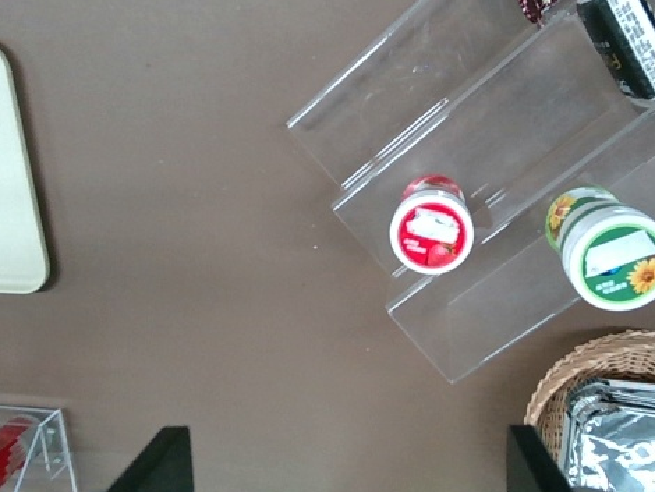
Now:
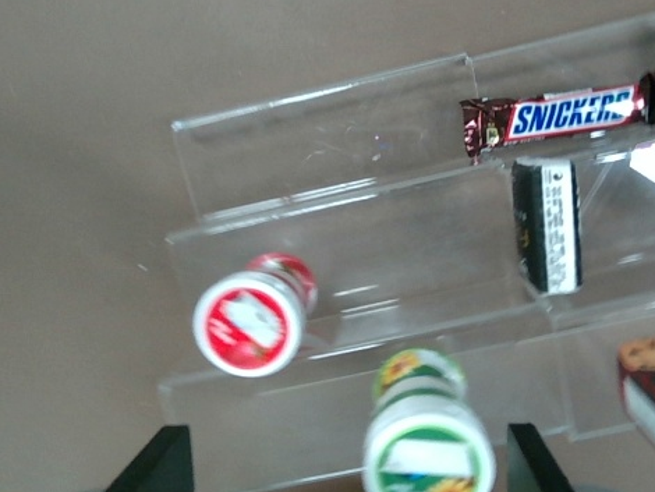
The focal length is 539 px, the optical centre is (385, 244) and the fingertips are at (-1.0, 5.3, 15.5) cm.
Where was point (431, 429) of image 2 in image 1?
[609, 231]
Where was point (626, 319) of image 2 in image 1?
out of view
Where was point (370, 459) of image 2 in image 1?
[573, 274]
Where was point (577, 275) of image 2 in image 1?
out of view
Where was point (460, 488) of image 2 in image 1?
[653, 264]
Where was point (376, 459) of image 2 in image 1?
[578, 271]
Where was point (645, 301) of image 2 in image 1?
out of view
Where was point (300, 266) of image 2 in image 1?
[442, 179]
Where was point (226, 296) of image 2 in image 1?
[407, 218]
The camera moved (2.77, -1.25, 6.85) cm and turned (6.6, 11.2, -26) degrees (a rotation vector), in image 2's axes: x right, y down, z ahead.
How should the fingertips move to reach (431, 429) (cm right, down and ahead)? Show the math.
Same point in image 1: (609, 231)
Lens distortion: small
With the camera's turn undone = (609, 231) rotated by (-6.6, -11.2, 26) degrees = (469, 363)
Disparity in y = 363 - 429 = -66 px
Pixels from centre = 363 - 244 = 119 px
Depth = (focal length × move down - pixels from centre × move ahead) / disparity = (539 × (-1.25) - 119 × 6.85) / (-66) = (-673.75 - 815.15) / (-66) = -1488.9 / (-66) = 22.6 cm
Right of the camera = (x - centre x) × depth / focal length = (431 - 385) × 22.6 / 539 = 1.9 cm
Down from the camera = (y - centre y) × depth / focal length = (429 - 244) × 22.6 / 539 = 7.8 cm
From the fingertips = (right, down, depth) - fingertips = (1.9, 7.8, 22.6) - (-1.0, 5.3, 15.5) = (2.9, 2.5, 7.1) cm
Between the fingers? no
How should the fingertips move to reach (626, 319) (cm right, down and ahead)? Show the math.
Same point in image 1: out of view, so can't triangulate
Estimated depth ≈ 30.4 cm
Right of the camera = (x - centre x) × depth / focal length = (626 - 385) × 30.4 / 539 = 13.6 cm
Down from the camera = (y - centre y) × depth / focal length = (319 - 244) × 30.4 / 539 = 4.2 cm
From the fingertips = (right, down, depth) - fingertips = (13.6, 4.2, 30.4) - (-1.0, 5.3, 15.5) = (14.6, -1.1, 14.9) cm
Between the fingers? no
